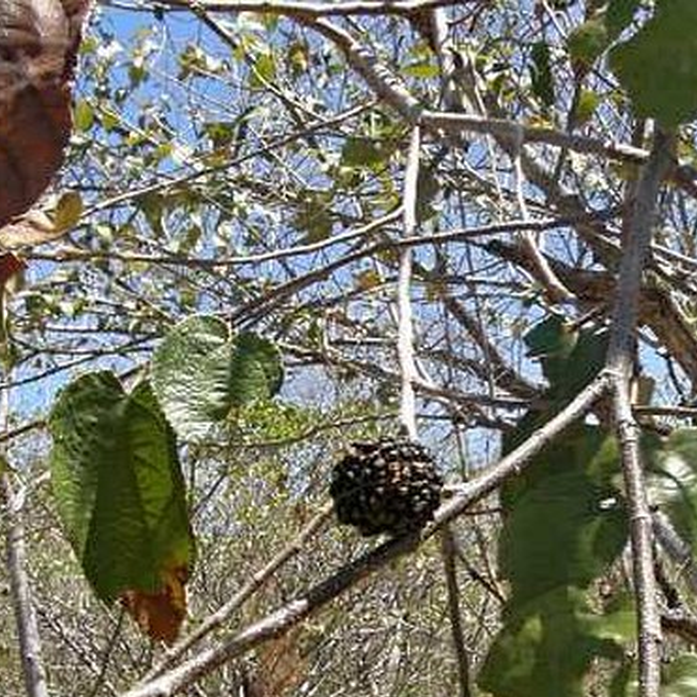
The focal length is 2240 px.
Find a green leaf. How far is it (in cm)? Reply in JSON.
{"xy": [123, 495], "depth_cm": 56.6}
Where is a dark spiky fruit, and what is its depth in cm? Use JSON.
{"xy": [386, 487], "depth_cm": 50.9}
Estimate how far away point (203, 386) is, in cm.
58.3
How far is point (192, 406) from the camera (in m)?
0.577
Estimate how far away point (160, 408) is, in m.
0.576
